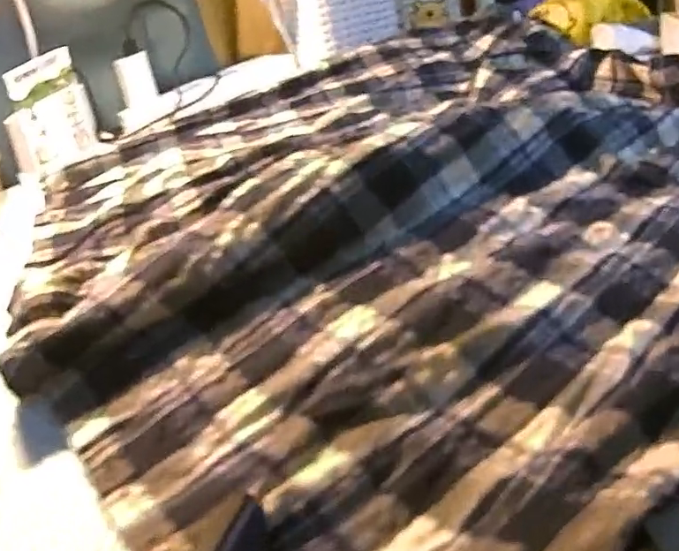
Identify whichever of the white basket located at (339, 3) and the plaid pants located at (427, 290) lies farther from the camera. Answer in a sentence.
The white basket lies farther out.
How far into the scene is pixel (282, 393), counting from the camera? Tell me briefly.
17.2 centimeters or so.
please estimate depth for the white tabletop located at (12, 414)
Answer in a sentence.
The depth is 19.7 centimeters.
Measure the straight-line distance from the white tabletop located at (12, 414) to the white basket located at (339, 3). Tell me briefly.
Close to 46.9 centimeters.
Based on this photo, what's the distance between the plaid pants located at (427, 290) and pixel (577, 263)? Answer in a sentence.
I'd say 6.0 centimeters.
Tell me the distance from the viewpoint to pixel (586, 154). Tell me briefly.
26.3 centimeters.
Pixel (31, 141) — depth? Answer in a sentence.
I'd estimate 45.1 centimeters.
